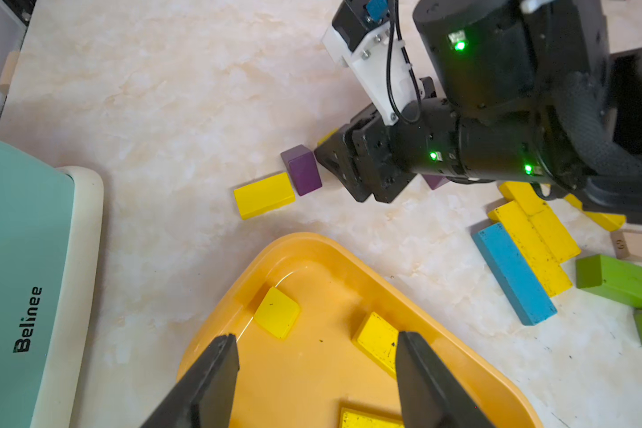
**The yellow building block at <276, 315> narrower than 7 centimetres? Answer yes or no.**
Yes.

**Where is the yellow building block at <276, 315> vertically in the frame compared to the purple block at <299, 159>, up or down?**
Down.

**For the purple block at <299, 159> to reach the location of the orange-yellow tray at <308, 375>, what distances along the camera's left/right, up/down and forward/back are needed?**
1 centimetre to the right, 18 centimetres down, 6 centimetres back.

